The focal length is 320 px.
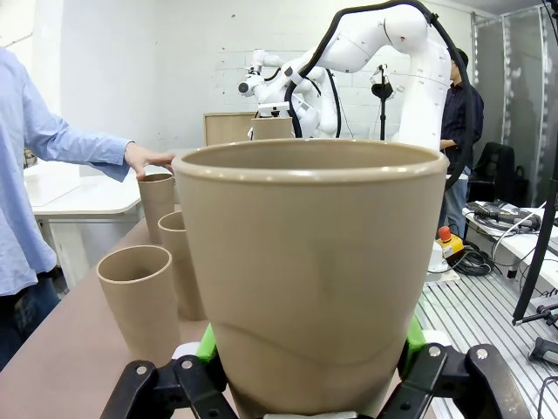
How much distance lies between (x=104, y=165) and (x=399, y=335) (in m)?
0.77

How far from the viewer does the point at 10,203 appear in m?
0.50

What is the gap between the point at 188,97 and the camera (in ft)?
10.26

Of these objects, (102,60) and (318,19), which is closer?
(102,60)

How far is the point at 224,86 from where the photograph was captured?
3143 millimetres

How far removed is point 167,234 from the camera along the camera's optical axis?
409mm

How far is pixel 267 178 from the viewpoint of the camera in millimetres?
62

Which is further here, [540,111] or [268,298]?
[540,111]

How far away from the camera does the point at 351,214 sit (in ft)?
0.21

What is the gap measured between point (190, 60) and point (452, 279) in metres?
3.20

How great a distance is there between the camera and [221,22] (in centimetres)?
288.3

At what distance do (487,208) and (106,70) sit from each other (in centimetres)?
253.5

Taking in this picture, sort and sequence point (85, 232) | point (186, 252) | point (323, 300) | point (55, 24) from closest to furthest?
point (323, 300), point (186, 252), point (55, 24), point (85, 232)

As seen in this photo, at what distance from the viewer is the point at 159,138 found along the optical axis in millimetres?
3105

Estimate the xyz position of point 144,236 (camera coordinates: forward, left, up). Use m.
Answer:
(0.773, 0.355, -0.054)

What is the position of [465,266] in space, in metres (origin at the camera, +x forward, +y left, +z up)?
(0.853, -0.569, -0.155)

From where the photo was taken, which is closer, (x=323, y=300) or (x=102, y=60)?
(x=323, y=300)

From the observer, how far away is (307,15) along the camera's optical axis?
294.9 cm

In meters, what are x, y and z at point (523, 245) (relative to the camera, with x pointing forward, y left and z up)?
(0.770, -0.751, -0.091)

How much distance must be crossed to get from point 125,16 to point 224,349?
2.96 metres

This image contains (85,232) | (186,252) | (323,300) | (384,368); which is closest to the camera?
(323,300)

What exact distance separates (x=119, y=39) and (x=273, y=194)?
9.133 ft

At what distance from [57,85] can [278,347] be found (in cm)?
205.2
